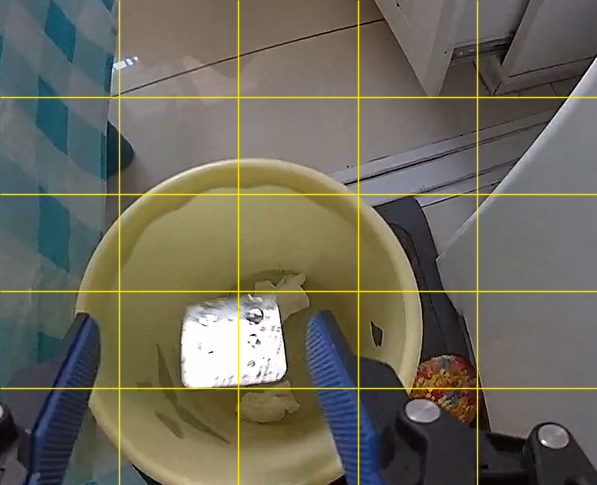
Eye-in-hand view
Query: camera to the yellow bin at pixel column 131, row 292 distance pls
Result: 0.331 meters
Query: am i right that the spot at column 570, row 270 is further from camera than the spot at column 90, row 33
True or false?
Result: false
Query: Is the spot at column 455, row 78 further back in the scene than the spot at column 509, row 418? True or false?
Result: true
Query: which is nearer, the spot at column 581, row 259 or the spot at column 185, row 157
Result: the spot at column 581, row 259
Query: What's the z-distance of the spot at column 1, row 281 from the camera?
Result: 0.229 meters
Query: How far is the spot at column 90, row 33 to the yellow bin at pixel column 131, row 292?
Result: 0.312 meters
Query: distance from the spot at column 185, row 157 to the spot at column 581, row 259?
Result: 0.492 meters
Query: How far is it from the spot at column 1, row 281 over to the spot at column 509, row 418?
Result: 0.413 meters
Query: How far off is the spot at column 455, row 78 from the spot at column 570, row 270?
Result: 0.447 meters
